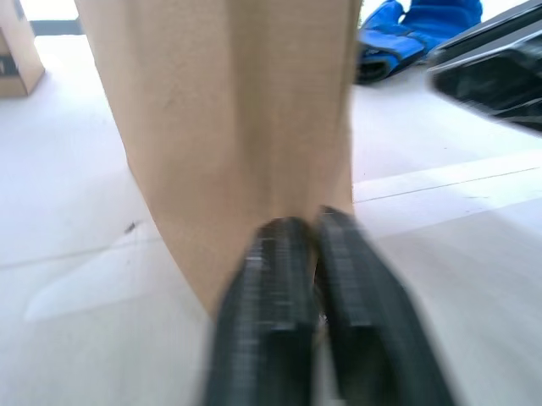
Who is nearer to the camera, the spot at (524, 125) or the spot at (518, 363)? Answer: spot at (524, 125)
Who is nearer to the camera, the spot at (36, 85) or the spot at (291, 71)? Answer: spot at (291, 71)
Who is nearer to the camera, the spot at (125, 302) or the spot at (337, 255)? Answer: spot at (337, 255)
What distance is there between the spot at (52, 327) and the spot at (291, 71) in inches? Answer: 6.2
